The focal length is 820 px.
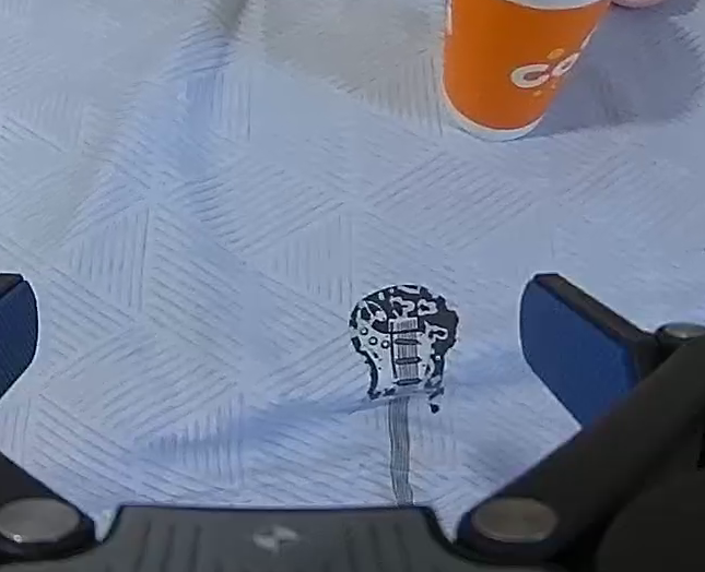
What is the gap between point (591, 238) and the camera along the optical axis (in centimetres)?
41.6

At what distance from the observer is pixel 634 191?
427mm

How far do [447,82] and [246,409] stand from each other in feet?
0.66

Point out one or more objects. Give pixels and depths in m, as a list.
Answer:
- light blue cloth (218, 142): 0.431 m
- orange paper cup (523, 14): 0.336 m

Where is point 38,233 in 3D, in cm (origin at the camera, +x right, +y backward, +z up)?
(-16.3, -40.6, 2.4)

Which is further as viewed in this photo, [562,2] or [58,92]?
[58,92]

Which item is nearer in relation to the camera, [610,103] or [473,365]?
[473,365]

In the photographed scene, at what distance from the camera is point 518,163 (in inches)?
17.12

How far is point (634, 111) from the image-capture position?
0.45 m

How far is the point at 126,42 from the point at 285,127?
0.11 m

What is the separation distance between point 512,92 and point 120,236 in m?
0.21

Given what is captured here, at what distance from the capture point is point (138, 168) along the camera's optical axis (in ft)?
1.38

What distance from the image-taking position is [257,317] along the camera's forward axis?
39.7 centimetres

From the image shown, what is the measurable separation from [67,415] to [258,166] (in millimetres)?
164

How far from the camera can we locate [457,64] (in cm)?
40.1

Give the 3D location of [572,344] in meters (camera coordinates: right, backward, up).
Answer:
(0.034, -0.123, -0.010)

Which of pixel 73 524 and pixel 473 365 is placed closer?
pixel 73 524

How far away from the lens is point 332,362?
393mm
